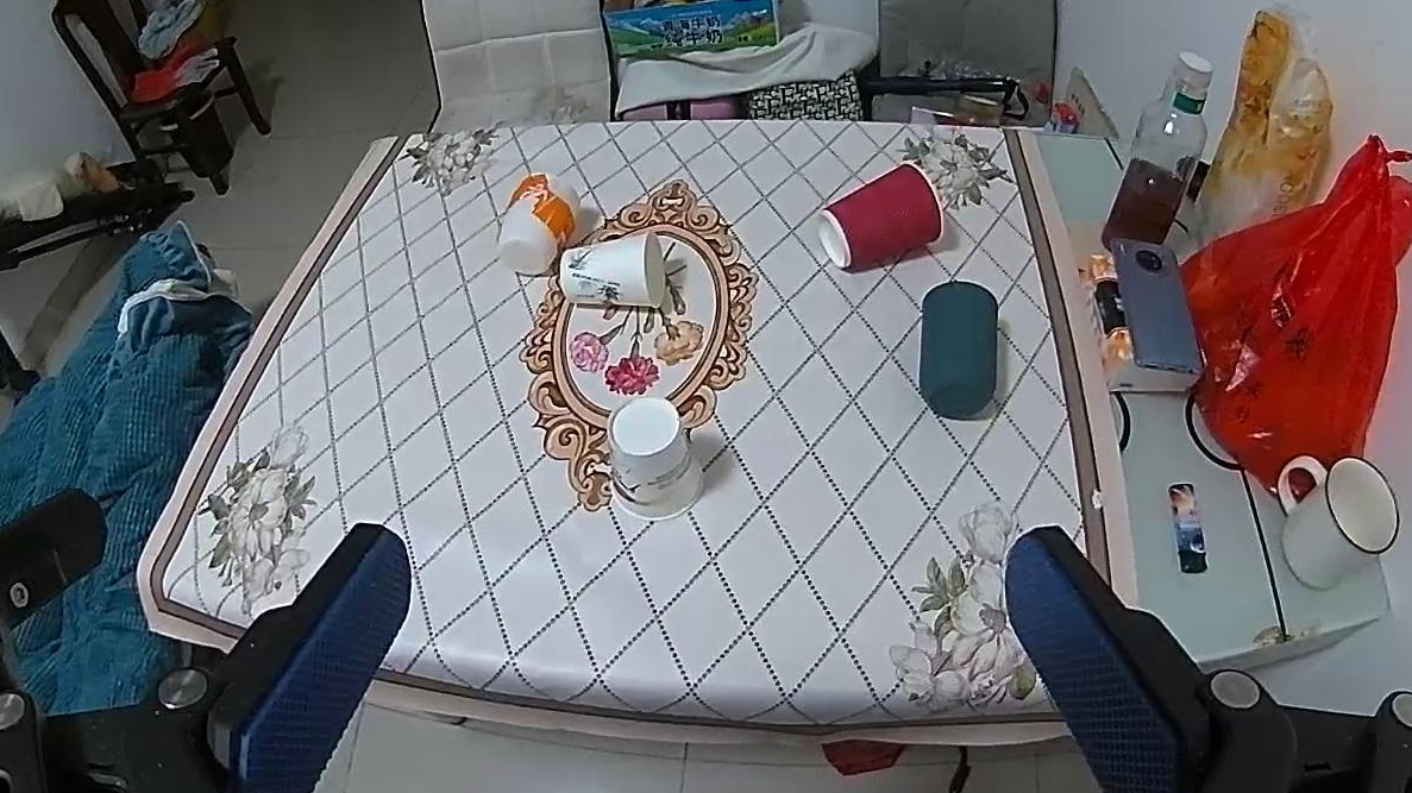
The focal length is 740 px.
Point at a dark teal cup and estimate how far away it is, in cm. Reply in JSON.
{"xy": [955, 347], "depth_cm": 58.5}
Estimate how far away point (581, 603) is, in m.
0.52
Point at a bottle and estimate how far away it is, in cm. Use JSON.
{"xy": [1162, 157], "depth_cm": 62.7}
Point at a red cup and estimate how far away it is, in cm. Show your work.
Location: (883, 218)
Edges: (825, 252), (937, 196)
Span in the image = sqrt((937 - 825)^2 + (252 - 196)^2) = 125 px
True span ≈ 12.7 cm
Depth = focal length * true span / span in the image = 740 * 12.7 / 125 = 75.2 cm
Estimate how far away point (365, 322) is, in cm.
72.6
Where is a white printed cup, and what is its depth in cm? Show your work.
Location: (615, 269)
Edges: (559, 275), (669, 275)
Span in the image = 669 - 559 = 110 px
True span ≈ 10.4 cm
Depth = focal length * true span / span in the image = 740 * 10.4 / 110 = 70.0 cm
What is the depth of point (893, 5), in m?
1.40
